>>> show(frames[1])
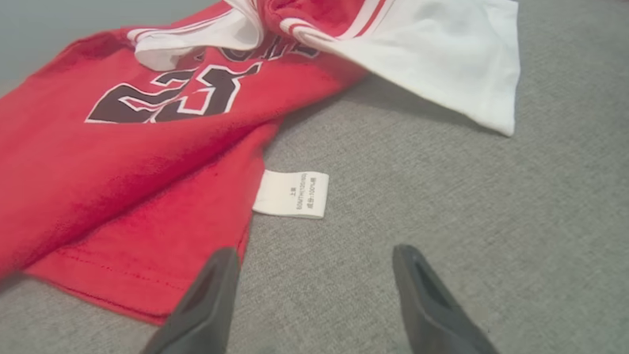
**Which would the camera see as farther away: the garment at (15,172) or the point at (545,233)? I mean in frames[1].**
the garment at (15,172)

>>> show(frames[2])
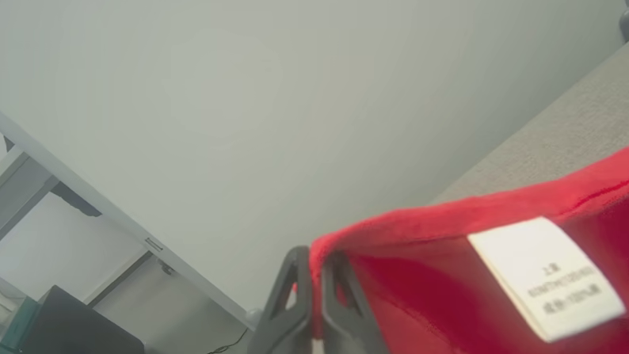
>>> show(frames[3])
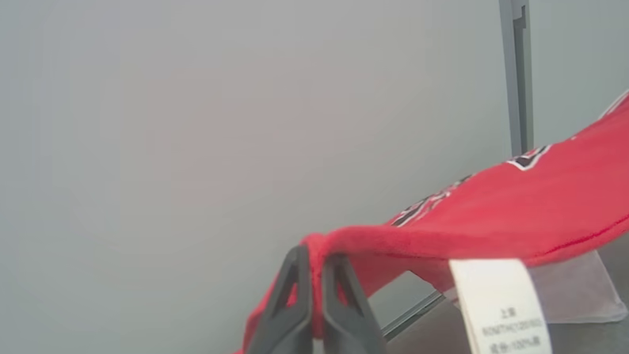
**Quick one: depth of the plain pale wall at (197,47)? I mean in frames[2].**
about 24.0 inches

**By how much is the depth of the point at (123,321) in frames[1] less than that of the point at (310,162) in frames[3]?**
15.1 inches

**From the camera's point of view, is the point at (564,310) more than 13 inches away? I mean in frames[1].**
no

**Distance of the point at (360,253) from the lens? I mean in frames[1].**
about 6.0 inches

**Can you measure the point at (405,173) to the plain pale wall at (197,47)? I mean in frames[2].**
about 16.6 inches

